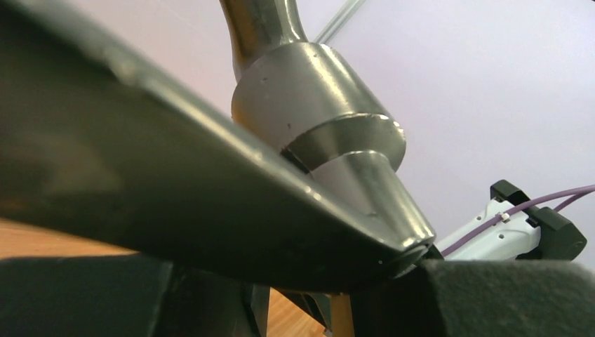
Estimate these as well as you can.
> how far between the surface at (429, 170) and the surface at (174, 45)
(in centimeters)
Taking depth into account, the surface at (429, 170) and the surface at (174, 45) are 72.0 cm apart.
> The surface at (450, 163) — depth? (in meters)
The surface at (450, 163) has a depth from the camera of 0.812 m.
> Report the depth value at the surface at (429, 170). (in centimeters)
Measured from the camera, the surface at (429, 170) is 83.1 cm away.
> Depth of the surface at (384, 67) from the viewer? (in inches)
The z-distance from the camera to the surface at (384, 67) is 36.0 in.
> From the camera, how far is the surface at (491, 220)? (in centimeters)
The z-distance from the camera to the surface at (491, 220) is 37.7 cm.
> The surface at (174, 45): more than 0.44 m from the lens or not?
Yes
